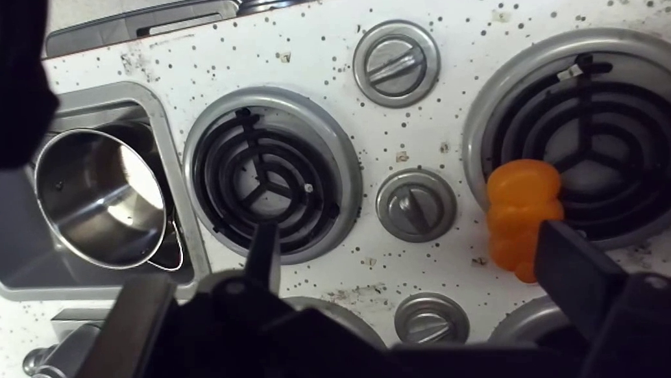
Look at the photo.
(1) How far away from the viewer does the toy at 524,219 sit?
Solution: 11.1 inches.
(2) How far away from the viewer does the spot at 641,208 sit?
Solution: 11.5 inches.
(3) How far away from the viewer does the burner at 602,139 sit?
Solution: 11.4 inches.
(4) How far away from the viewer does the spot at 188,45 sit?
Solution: 13.8 inches.
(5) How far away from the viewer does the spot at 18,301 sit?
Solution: 19.0 inches.
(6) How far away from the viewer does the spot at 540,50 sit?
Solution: 11.2 inches.
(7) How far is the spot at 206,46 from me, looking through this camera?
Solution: 13.6 inches.
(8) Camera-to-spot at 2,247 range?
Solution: 19.0 inches.
